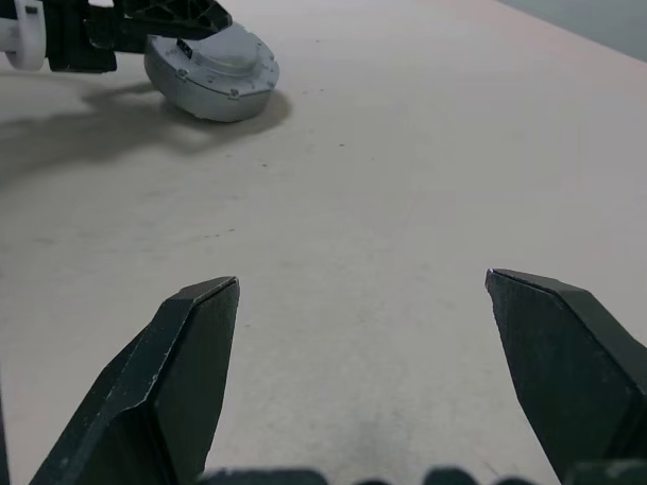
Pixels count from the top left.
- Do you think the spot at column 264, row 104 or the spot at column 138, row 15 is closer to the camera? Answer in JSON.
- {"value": "spot at column 138, row 15"}
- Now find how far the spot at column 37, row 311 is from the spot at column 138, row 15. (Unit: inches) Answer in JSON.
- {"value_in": 6.5}
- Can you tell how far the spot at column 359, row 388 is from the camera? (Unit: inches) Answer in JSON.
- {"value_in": 6.4}
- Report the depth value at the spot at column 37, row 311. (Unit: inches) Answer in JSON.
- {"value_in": 6.5}
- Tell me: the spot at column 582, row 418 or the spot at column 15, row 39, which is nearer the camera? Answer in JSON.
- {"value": "spot at column 582, row 418"}
